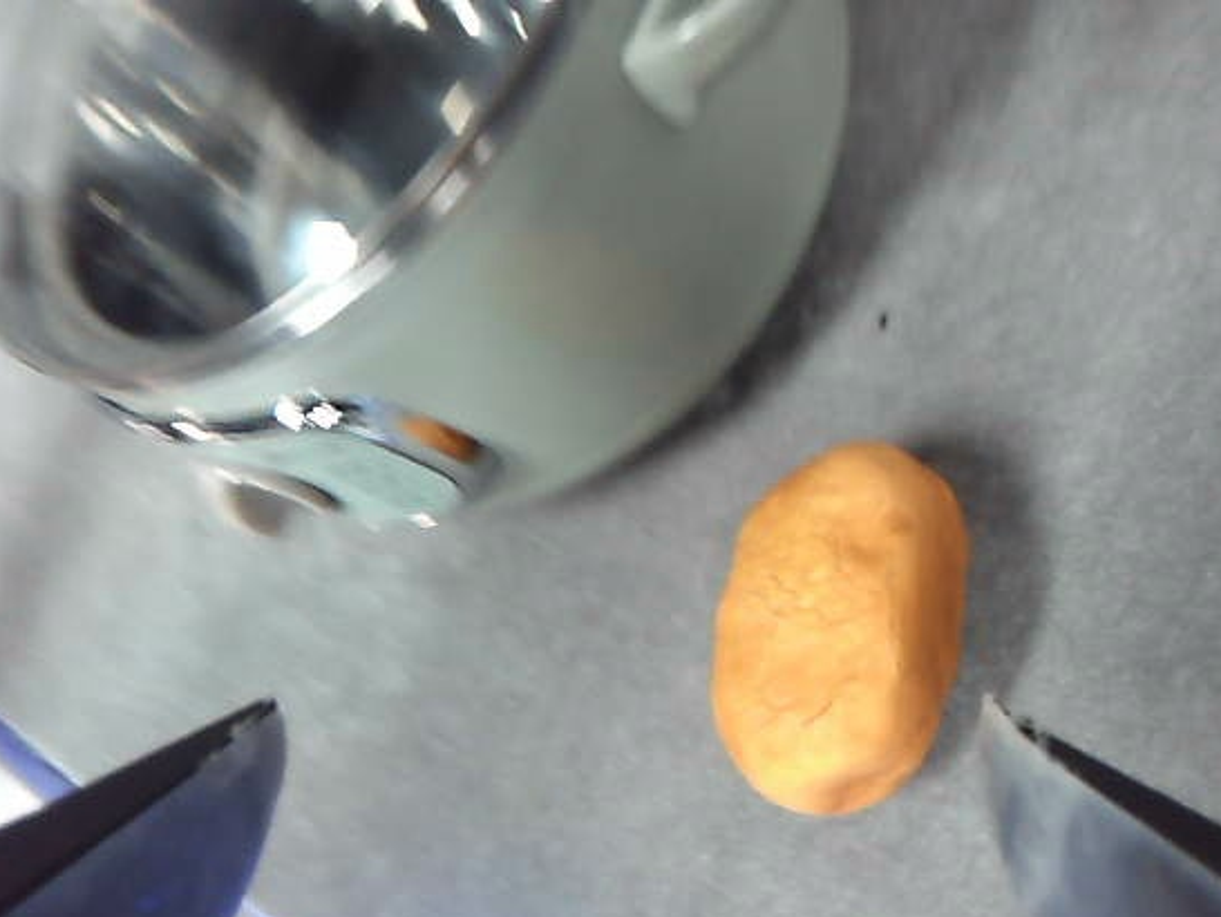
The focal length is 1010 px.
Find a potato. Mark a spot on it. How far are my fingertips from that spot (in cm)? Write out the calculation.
Where the fingertips would meet: pixel (651, 728), depth: about 13.4 cm
Potato: pixel (841, 609), depth: about 23.7 cm
Forward = object depth - fingertip depth = 23.7 - 13.4 = 10.3 cm
Right of the fingertips: about 4.5 cm
Down from the fingertips: about -0.8 cm
Distance = sqrt(forward^2 + right^2 + down^2) = sqrt(10.3^2 + 4.5^2 + (-0.8)^2) = 11.3 cm
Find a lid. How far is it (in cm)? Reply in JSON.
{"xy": [244, 229], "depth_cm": 36.4}
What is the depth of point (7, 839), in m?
0.073
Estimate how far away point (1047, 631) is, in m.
0.260
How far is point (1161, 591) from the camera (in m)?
0.249
